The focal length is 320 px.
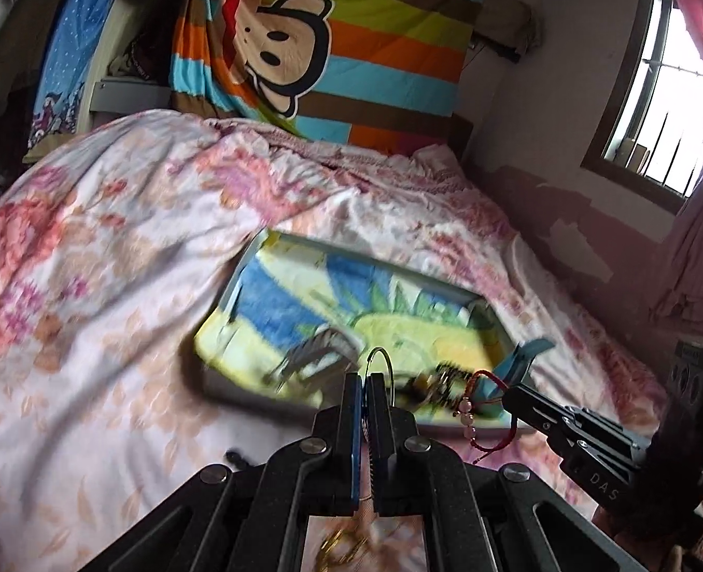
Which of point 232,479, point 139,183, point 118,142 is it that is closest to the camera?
point 232,479

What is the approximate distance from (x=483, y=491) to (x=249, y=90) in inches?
59.34

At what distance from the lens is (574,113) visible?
41.17 inches

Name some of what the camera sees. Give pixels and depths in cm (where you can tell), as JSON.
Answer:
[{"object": "pink floral bedspread", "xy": [108, 277], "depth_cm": 23.7}, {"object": "white tray", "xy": [367, 262], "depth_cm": 44.6}, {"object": "gold chain", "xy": [336, 553]}, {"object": "red cord bracelet", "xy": [467, 404]}]

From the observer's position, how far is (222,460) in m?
0.187

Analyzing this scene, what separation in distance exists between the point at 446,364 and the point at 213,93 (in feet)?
4.111

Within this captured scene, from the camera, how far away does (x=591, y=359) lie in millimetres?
542

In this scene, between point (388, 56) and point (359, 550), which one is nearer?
point (359, 550)

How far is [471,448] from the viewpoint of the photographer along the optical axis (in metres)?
0.262

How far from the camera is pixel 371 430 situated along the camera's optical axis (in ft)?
0.290

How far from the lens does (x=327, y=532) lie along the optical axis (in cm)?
18.1

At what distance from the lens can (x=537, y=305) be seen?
699 mm

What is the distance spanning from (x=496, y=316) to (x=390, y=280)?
0.552 ft

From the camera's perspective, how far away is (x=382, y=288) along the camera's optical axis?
43.6 cm

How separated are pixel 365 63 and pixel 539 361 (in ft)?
5.012

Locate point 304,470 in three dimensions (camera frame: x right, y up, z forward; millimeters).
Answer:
(-12, -45, 69)

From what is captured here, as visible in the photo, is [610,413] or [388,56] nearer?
[610,413]

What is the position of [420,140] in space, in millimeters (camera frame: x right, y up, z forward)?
(361, 779, 1551)
